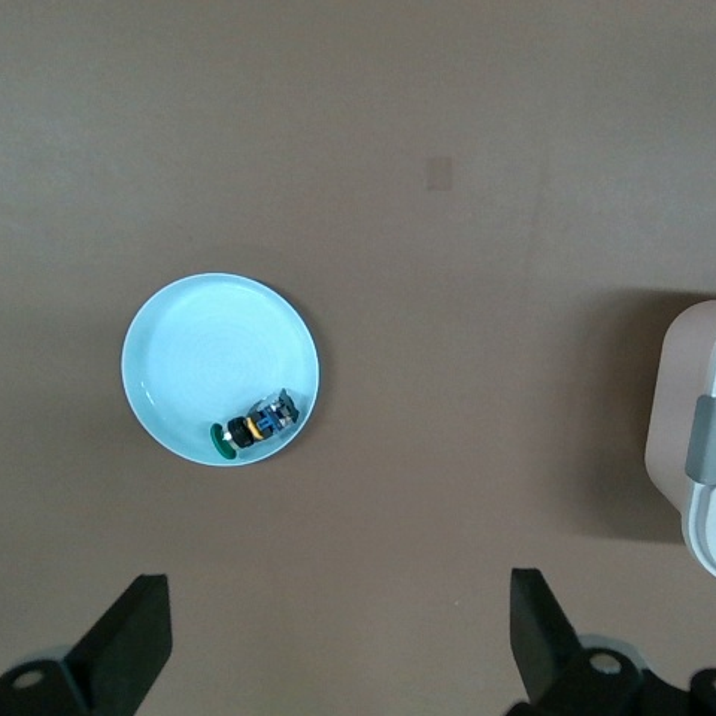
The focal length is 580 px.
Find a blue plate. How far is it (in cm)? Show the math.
Pixel: (215, 343)
Opposite edges: (123, 370), (318, 370)
Apparent size = 318 − 123 = 195 px
Physical size ≈ 18.3 cm
Depth = focal length × physical size ÷ apparent size = 580 × 18.3 ÷ 195 = 54.4 cm
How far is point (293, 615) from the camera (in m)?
0.60
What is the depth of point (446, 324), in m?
0.55
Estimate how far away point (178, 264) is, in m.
0.54
